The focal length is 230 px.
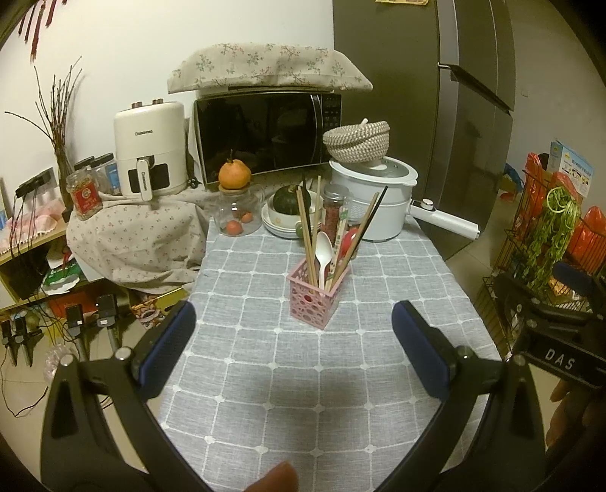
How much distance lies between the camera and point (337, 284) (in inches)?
13.20

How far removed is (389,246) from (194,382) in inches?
20.70

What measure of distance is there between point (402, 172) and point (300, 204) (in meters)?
0.32

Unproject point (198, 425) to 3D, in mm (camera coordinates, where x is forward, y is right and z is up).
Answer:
(224, -130, -261)

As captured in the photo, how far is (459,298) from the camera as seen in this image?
1.320ft

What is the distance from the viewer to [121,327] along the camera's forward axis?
65.6 centimetres

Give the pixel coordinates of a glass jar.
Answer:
[237,216]

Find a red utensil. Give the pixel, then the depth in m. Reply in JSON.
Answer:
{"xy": [349, 242], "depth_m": 0.365}

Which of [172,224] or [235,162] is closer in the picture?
[235,162]

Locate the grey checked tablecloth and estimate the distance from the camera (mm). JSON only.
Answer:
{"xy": [303, 371], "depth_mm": 311}

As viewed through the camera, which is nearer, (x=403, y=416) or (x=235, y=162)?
(x=403, y=416)

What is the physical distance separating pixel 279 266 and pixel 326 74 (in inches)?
21.66

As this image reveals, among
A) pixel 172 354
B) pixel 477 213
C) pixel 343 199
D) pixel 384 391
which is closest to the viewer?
pixel 172 354

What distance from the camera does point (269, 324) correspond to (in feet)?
1.27

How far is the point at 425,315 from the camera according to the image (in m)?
0.38

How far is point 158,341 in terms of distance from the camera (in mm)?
74

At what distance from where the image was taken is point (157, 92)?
24.83 inches

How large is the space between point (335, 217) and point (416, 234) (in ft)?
0.91

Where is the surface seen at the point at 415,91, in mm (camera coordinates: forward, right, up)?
(547, 384, 458)

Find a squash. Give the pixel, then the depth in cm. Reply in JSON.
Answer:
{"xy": [290, 201], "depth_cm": 57.1}

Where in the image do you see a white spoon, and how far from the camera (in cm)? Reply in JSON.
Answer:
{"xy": [325, 248], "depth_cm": 37.6}

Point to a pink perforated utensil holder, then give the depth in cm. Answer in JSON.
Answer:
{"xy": [316, 293], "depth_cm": 33.5}

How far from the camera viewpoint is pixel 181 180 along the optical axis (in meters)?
0.64
